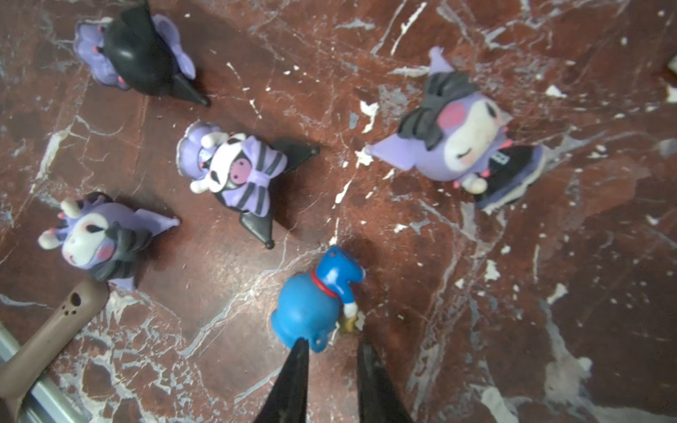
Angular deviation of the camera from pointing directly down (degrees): 10°
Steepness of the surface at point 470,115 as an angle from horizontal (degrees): 6°
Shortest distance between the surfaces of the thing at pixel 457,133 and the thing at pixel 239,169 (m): 0.026 m
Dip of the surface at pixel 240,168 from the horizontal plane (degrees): 9°
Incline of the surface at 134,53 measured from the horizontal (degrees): 34°
